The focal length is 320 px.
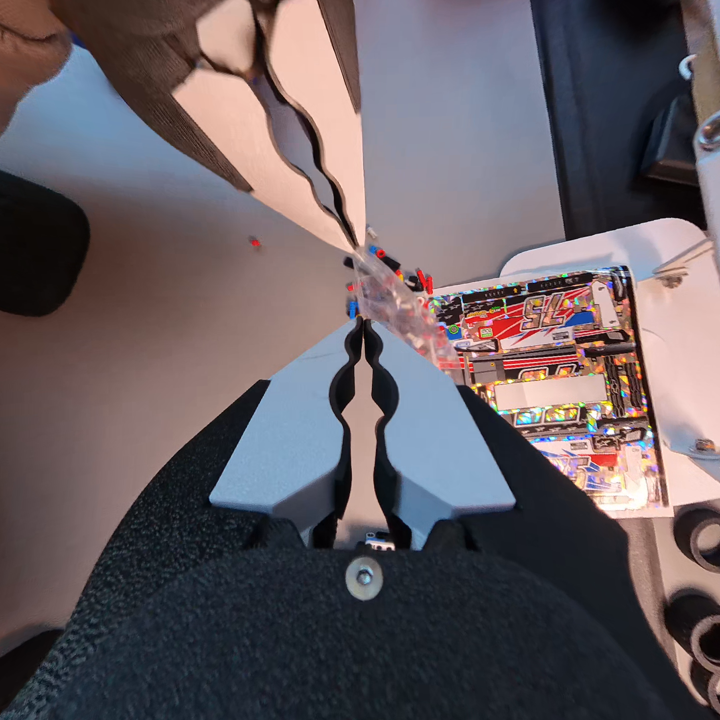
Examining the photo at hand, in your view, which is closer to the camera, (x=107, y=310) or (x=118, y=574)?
(x=118, y=574)

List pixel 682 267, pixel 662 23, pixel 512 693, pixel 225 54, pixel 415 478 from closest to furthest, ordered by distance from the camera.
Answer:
pixel 512 693 < pixel 415 478 < pixel 225 54 < pixel 682 267 < pixel 662 23

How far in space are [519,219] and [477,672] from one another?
0.311 meters

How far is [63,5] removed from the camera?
9.7 cm

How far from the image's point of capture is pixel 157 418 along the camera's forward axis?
1.027 feet

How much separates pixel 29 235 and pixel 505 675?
0.457 metres

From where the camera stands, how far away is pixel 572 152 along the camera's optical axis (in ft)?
0.887

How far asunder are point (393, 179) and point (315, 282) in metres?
0.117

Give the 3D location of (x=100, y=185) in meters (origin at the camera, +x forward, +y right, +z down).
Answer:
(0.325, -0.260, -0.177)

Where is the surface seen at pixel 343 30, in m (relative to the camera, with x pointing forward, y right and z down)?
(0.120, -0.006, -0.126)

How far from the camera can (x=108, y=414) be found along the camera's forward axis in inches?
12.56

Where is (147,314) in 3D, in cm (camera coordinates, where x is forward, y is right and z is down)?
(31.7, -20.6, -4.6)

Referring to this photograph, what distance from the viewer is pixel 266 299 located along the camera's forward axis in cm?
30.3

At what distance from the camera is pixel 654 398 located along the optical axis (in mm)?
253

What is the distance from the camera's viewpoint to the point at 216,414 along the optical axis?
0.306 metres

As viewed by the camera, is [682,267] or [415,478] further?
[682,267]

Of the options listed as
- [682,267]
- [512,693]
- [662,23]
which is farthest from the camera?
[662,23]

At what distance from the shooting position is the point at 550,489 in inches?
2.63

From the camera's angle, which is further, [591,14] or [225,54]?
[591,14]

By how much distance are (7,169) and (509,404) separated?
0.550m

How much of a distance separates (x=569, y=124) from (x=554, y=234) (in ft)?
0.319

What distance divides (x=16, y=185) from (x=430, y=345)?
0.424 metres

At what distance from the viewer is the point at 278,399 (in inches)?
3.53
